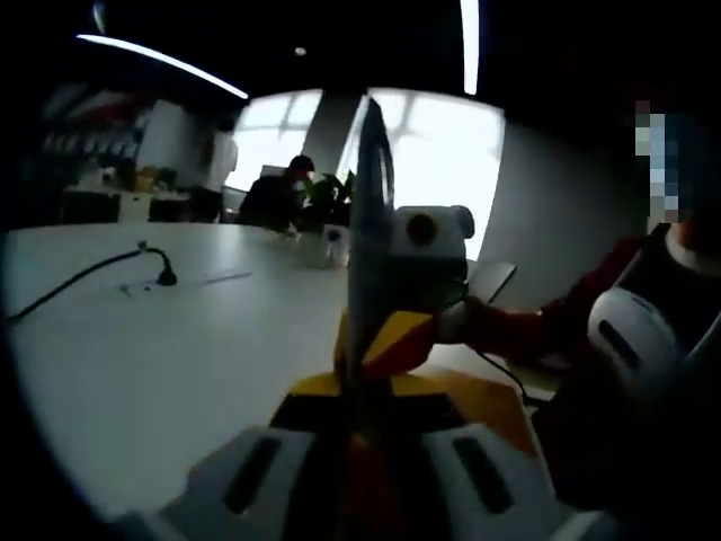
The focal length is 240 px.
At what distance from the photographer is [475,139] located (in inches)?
89.81

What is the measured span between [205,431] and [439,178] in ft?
9.187

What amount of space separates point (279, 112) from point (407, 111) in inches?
85.94

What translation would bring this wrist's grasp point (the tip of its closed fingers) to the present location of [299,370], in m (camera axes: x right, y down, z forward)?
(-0.073, 0.061, 0.112)

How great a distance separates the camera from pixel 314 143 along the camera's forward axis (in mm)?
2964

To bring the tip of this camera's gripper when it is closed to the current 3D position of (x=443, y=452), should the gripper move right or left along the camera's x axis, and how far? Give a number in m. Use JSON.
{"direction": "right", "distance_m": 0.024}

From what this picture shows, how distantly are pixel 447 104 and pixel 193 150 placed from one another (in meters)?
4.499

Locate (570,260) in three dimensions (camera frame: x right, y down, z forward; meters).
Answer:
(2.224, -0.085, 1.876)

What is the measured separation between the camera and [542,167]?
1952 mm

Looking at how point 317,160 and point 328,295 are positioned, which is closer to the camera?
point 328,295

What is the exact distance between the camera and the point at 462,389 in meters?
0.223

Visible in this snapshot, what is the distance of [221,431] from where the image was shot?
4.76 inches

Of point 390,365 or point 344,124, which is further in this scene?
point 344,124

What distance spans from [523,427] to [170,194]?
3.785 meters

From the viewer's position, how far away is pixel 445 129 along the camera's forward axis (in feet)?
7.851

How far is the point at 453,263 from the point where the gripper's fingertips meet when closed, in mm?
110

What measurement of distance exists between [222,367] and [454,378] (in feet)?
0.842

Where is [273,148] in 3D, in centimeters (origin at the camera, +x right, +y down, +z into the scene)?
(-151.4, -193.1, 322.5)

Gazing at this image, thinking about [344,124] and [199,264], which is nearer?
[199,264]

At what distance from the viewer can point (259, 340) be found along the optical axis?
26.3 cm

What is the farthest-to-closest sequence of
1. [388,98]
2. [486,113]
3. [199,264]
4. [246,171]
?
[246,171] → [388,98] → [486,113] → [199,264]

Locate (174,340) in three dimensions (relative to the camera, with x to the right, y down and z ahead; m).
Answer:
(-0.215, 0.080, 0.188)

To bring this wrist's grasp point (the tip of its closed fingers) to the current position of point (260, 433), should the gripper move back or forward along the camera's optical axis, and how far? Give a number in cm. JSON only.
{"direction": "back", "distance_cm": 6.8}

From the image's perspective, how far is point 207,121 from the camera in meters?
3.265

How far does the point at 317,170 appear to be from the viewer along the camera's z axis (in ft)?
9.768

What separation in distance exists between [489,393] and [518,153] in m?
2.840

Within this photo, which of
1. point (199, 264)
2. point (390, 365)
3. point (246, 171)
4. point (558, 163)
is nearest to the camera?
point (390, 365)
